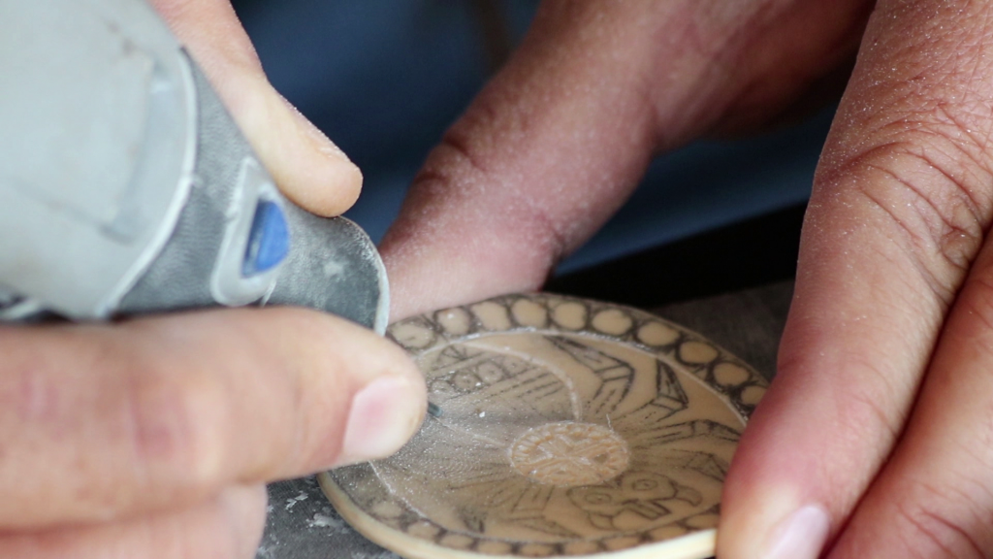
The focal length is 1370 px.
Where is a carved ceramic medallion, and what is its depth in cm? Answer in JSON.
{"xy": [556, 435], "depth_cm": 22.8}
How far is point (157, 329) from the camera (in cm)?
17.0
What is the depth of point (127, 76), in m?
0.16
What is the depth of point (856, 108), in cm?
23.2
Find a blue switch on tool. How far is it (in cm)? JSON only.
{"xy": [266, 240], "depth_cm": 18.2}
